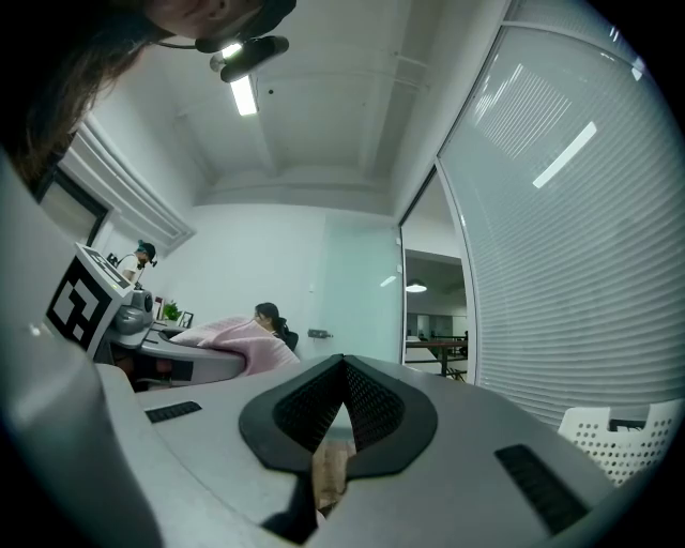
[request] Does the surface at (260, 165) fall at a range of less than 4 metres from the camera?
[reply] yes
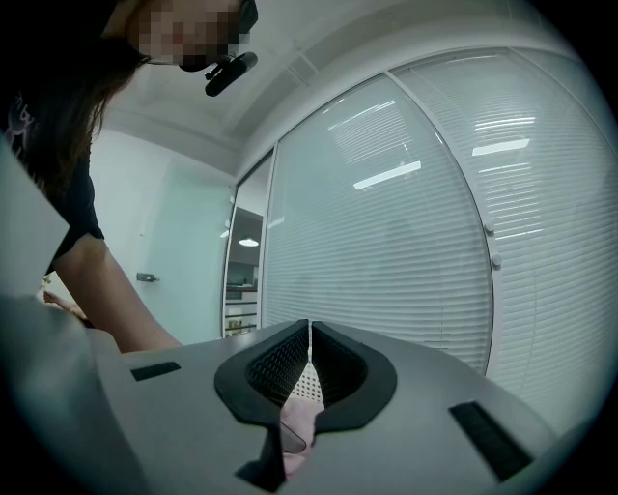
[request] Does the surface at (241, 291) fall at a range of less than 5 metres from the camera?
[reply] yes
